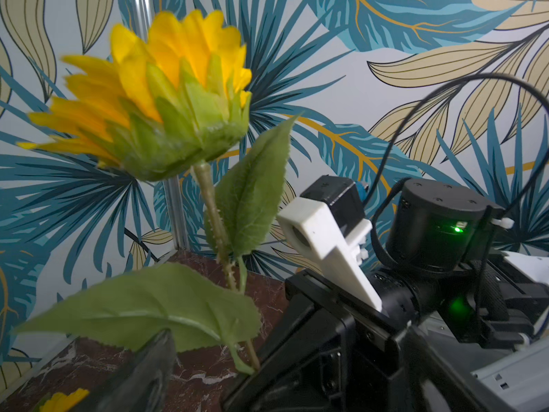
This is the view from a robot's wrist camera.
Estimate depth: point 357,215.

13.8 centimetres or so.

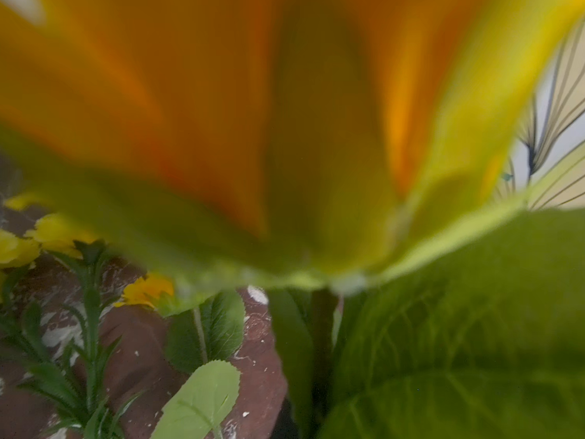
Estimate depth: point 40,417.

21.6 centimetres or so.

